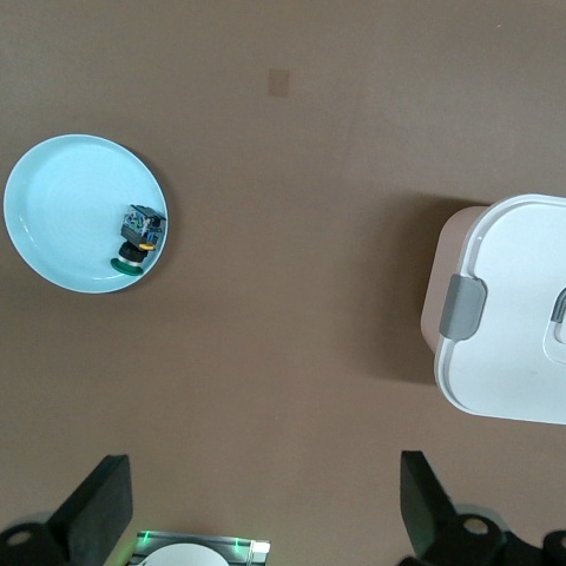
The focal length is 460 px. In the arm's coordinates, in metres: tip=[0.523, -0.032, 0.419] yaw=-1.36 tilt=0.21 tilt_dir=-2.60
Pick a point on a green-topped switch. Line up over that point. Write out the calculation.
Green-topped switch: at (138, 236)
Spot straight below the gripper: (265, 242)
Offset right in the picture ~ -0.145 m
Offset up in the picture ~ 0.020 m
Picture right, in the arm's axes = (cos(yaw), sin(yaw)) = (cos(-1.36), sin(-1.36)) = (0.209, -0.978)
Picture up, in the arm's axes = (-sin(yaw), cos(yaw)) = (0.978, 0.209)
Move = offset right * picture right + offset up * picture up = -0.145 * (0.209, -0.978) + 0.020 * (0.978, 0.209) = (-0.011, 0.146) m
New position = tip + move = (0.523, -0.032) + (-0.011, 0.146) = (0.512, 0.114) m
Distance to move = sqrt((-0.011)**2 + 0.146**2) = 0.146 m
Lined up to begin with (within 0.02 m)? 0.146 >= 0.02, so no
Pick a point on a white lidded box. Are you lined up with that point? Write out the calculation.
White lidded box: at (559, 313)
Spot straight below the gripper: (265, 242)
Offset right in the picture ~ 0.297 m
Offset up in the picture ~ -0.055 m
Picture right, in the arm's axes = (cos(yaw), sin(yaw)) = (cos(-1.36), sin(-1.36)) = (0.209, -0.978)
Picture up, in the arm's axes = (-sin(yaw), cos(yaw)) = (0.978, 0.209)
Move = offset right * picture right + offset up * picture up = 0.297 * (0.209, -0.978) + (-0.055) * (0.978, 0.209) = (0.008, -0.302) m
New position = tip + move = (0.523, -0.032) + (0.008, -0.302) = (0.531, -0.334) m
Distance to move = sqrt(0.008**2 + (-0.302)**2) = 0.302 m
Lined up (within 0.02 m)? 0.302 >= 0.02, so no
